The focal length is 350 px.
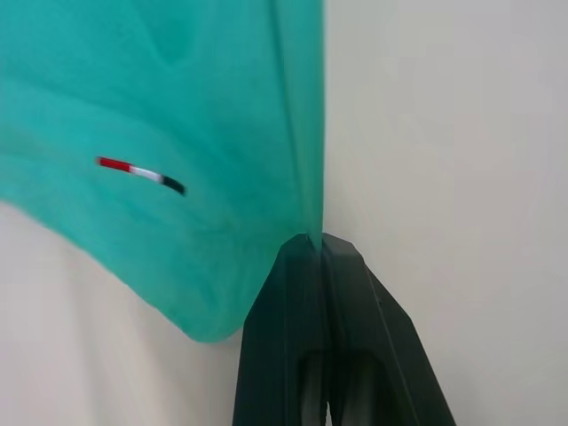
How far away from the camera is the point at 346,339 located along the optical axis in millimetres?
60

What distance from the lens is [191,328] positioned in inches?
5.17

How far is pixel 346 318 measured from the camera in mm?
63

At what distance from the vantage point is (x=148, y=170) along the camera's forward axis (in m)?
0.134

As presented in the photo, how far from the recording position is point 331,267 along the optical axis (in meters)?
0.073

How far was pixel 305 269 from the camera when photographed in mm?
72

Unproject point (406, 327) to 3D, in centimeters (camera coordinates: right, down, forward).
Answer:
(2.3, 2.1, 6.5)

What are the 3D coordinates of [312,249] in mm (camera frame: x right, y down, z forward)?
(6, 8, 77)

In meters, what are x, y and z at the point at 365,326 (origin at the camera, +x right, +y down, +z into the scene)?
(0.015, 0.020, 0.063)

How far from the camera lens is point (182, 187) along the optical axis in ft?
0.424

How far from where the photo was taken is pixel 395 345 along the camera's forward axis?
6.1 cm

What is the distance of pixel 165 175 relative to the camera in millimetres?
132
